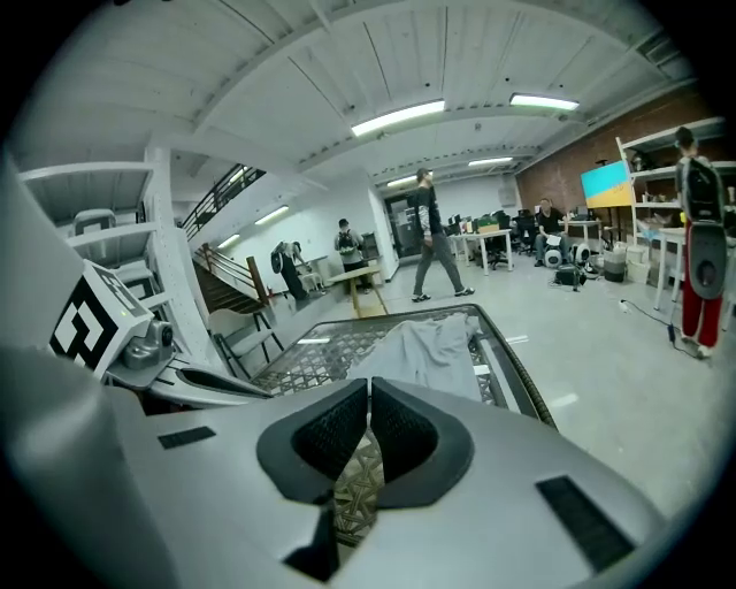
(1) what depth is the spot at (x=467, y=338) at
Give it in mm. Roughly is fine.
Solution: 330mm
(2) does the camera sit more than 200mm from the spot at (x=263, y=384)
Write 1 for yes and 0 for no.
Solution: 1
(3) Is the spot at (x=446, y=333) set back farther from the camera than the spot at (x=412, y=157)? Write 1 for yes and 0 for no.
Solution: 0
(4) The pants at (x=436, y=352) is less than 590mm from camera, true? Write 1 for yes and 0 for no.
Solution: 1
